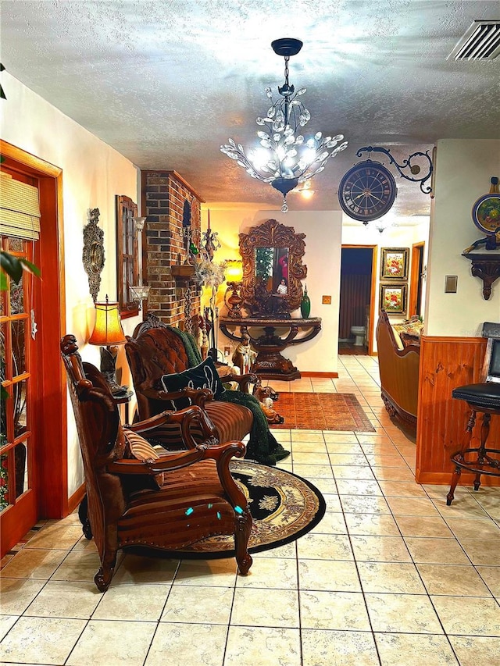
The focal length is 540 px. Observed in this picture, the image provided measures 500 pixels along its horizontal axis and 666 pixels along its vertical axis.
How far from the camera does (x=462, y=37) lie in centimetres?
200

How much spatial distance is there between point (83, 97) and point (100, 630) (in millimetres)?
2529

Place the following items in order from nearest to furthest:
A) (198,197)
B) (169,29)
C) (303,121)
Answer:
(169,29) < (303,121) < (198,197)

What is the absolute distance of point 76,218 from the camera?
10.9ft

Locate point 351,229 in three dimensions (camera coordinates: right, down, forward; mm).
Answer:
(1784, -1832, 9477)

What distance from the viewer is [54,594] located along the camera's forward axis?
243cm

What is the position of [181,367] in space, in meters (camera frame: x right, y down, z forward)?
(-0.54, 0.27, 4.22)

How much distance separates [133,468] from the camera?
2.41 metres

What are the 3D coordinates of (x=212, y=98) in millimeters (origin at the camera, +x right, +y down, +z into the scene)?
(-193, -1216, 2789)

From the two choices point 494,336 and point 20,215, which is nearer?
point 20,215

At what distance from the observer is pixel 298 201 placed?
6.68 m

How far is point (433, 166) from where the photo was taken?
3740 mm

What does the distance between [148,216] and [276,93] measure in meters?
2.41

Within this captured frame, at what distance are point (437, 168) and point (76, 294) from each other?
2.53m

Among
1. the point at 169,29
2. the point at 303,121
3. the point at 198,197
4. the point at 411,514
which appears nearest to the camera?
the point at 169,29

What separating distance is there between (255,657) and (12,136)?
2.49m

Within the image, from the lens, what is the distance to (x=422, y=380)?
380 centimetres

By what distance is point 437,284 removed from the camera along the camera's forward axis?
3.73m

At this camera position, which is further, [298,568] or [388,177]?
[388,177]

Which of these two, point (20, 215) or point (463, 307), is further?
point (463, 307)

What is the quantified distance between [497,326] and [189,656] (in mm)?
2772

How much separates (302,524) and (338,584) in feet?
2.01

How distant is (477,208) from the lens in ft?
11.8
